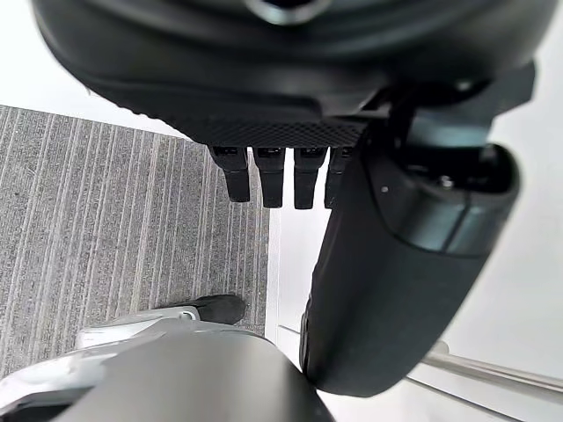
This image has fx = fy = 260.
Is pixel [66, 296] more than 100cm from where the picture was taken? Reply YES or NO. NO
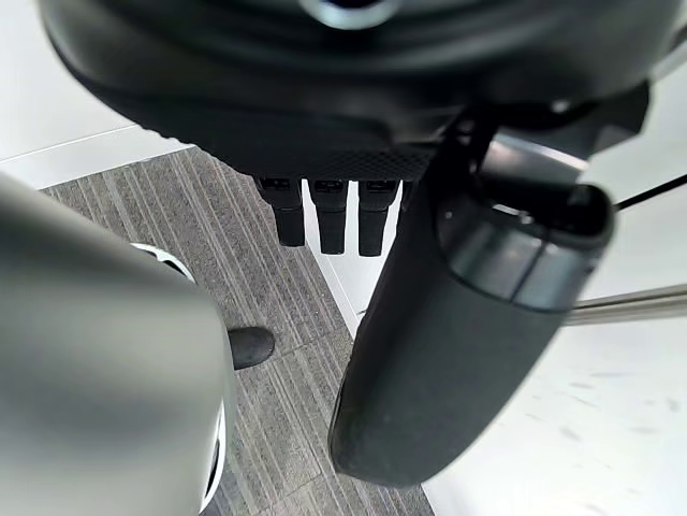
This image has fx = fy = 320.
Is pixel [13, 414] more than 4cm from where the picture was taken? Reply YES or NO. YES
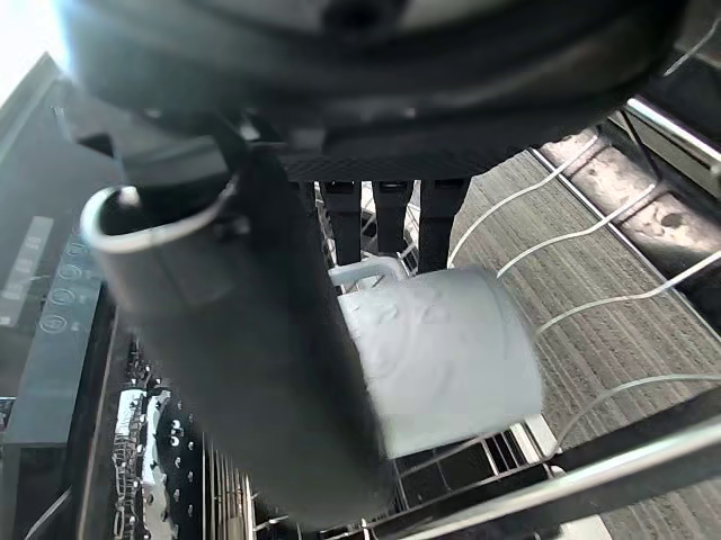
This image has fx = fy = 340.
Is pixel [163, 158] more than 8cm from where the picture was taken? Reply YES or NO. NO
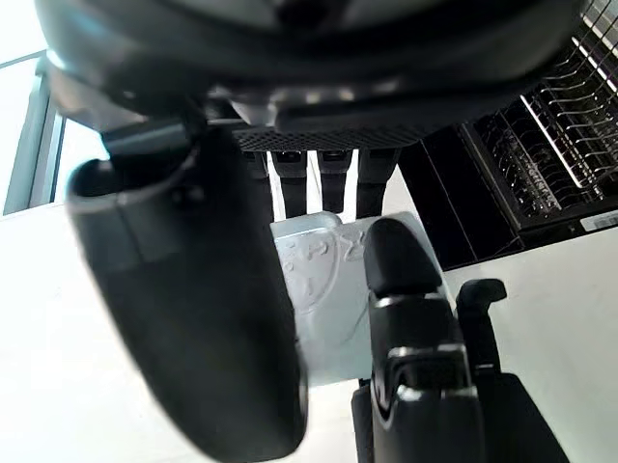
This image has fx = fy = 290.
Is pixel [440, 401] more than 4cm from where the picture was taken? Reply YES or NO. YES
